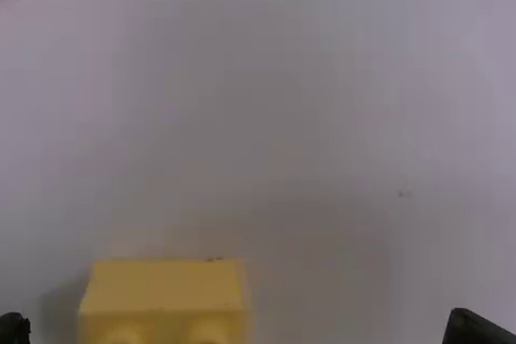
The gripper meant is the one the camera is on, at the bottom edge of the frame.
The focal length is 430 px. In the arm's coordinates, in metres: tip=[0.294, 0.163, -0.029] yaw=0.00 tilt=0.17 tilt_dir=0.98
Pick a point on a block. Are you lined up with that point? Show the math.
Block: pixel (163, 326)
Where the gripper would land: (237, 335)
Gap right in the image ≈ -0.015 m
Gap up in the image ≈ 0.013 m
Image right, in the arm's axes = (cos(yaw), sin(yaw)) = (cos(0.00), sin(0.00)) = (1.000, 0.000)
Image up, in the arm's axes = (-sin(yaw), cos(yaw)) = (0.000, 1.000)
Move = gap right * image right + gap up * image up = -0.015 * (1.000, 0.000) + 0.013 * (0.000, 1.000) = (-0.015, 0.013) m
Target = tip + move = (0.294, 0.163) + (-0.015, 0.013) = (0.279, 0.176) m
Length of the move = sqrt((-0.015)^2 + 0.013^2) = 0.01985 m
Lined up (within 0.02 m)? 0.01985 < 0.02, so yes
